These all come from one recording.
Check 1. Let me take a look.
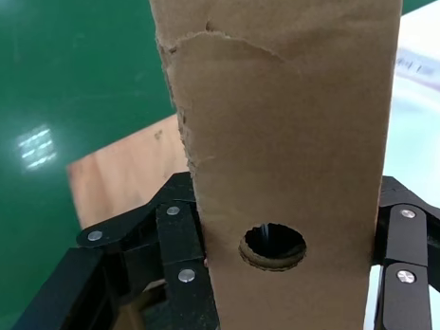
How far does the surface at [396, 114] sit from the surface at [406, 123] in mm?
21 millimetres
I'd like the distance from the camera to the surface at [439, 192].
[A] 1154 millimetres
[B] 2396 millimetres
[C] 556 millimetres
C
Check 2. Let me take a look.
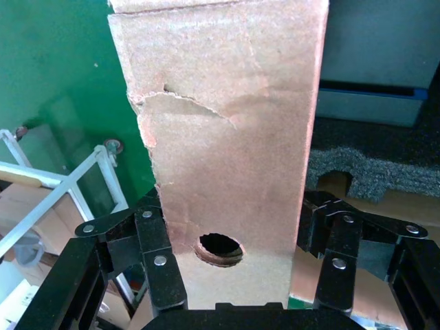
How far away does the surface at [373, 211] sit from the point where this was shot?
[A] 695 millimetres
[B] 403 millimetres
B
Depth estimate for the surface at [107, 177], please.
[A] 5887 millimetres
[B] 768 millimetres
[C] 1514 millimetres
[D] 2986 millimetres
C
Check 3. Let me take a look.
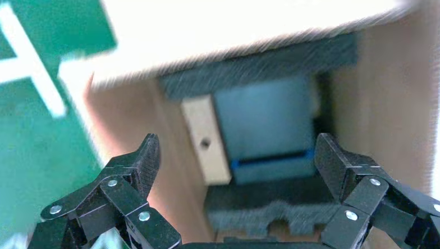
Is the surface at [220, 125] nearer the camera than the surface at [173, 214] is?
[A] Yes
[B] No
B
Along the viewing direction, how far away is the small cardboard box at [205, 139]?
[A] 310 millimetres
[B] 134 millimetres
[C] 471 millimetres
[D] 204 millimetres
C
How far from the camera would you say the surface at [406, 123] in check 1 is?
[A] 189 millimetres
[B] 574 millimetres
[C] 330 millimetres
B
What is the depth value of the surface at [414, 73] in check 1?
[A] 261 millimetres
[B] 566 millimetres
B
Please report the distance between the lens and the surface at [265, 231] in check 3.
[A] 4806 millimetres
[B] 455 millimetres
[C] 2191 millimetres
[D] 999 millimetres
B
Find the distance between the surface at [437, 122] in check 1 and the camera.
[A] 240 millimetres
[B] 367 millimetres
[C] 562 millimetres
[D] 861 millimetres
C
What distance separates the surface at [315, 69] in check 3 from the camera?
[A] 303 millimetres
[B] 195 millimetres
A
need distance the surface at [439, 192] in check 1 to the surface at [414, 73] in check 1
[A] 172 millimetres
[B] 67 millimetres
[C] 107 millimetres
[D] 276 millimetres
A
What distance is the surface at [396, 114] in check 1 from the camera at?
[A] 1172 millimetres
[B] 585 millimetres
B
